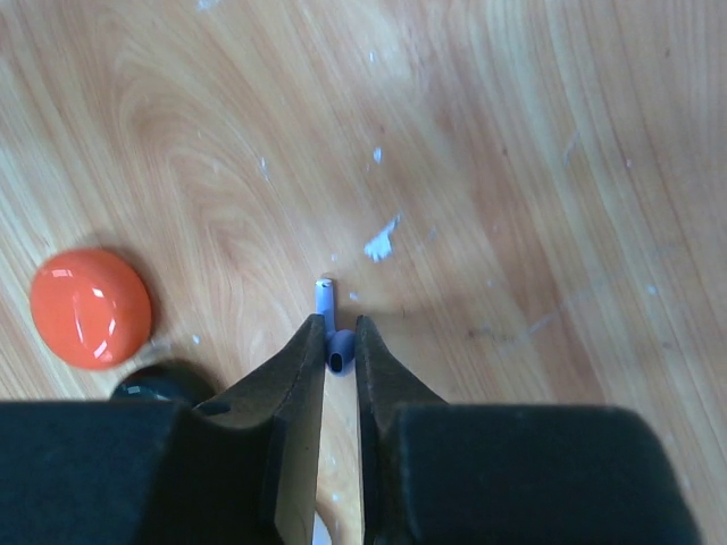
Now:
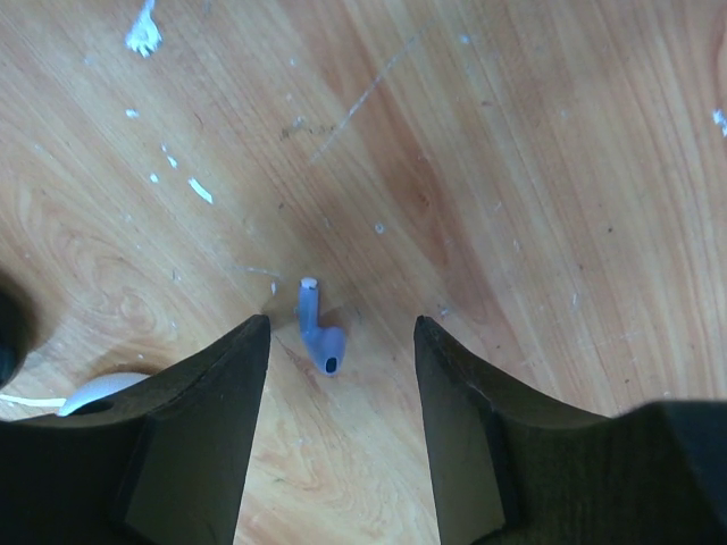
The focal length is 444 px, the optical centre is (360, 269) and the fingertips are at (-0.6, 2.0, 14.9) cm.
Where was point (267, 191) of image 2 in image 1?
[444, 374]
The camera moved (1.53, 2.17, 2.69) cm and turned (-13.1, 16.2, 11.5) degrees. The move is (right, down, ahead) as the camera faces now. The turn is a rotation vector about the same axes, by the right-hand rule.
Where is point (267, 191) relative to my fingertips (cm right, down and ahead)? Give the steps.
Same point in image 1: (444, 374)
Lens distortion: small
Without the rotation = (444, 374) rotated by (13.1, -16.2, -11.5) degrees = (326, 264)
Disparity in y = 264 − 191 = 73 px
Pixels from centre = 264 − 269 = -5 px
Depth = (focal length × move down − pixels from centre × move ahead) ÷ disparity = (444 × 2.17 − (-5) × 2.69) ÷ 73 = (963.48 − (-13.45)) ÷ 73 = 976.93 ÷ 73 = 13.4 cm
Right of the camera = (x − centre x) × depth ÷ focal length = (267 − 360) × 13.4 ÷ 444 = -2.8 cm
Down from the camera = (y − centre y) × depth ÷ focal length = (191 − 269) × 13.4 ÷ 444 = -2.4 cm
Offset = (right, down, depth) − fingertips = (-2.8, -2.4, 13.4) − (-0.6, 2.0, 14.9) = (-2.2, -4.4, -1.5) cm
Would closing now pinch that exact spot? no
